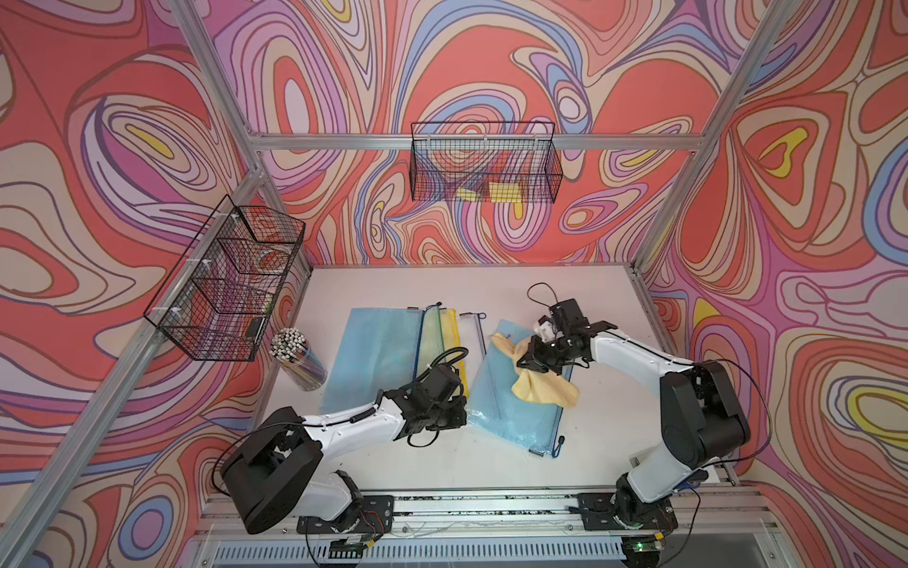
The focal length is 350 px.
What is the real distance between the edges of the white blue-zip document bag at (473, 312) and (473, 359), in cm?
15.6
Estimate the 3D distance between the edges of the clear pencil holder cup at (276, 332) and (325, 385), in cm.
20.8
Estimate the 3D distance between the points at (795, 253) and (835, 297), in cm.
10.9
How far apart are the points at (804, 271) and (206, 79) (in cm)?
130.7
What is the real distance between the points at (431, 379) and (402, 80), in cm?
70.2
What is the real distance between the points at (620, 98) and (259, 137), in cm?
90.9
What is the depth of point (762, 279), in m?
0.757
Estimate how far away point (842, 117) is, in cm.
59.7
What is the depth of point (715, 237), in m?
0.893
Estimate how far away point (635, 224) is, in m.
1.150
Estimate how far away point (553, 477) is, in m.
0.822
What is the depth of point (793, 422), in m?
0.694
